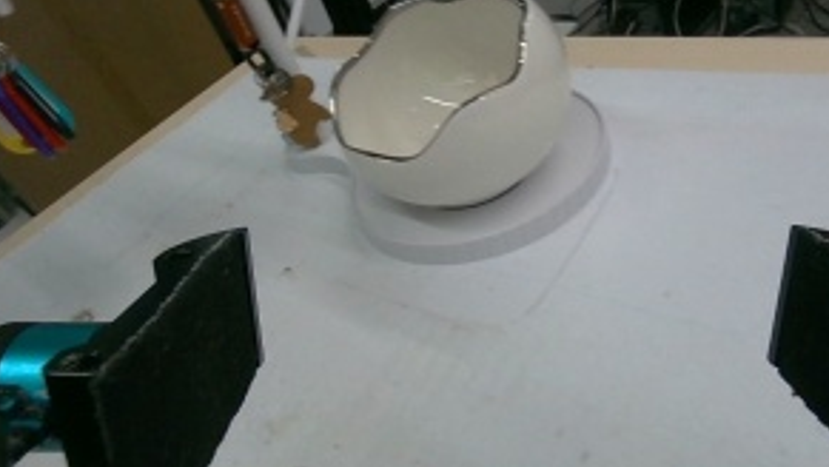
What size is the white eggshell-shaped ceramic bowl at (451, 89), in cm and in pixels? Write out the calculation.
True size ≈ 12.3 cm
Edge pixels: (369, 181), (540, 10)
Apparent size = √((540 - 369)² + (181 - 10)²) = 242 px
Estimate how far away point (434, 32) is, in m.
0.38
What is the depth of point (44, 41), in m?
1.63
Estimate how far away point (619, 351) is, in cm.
27.2
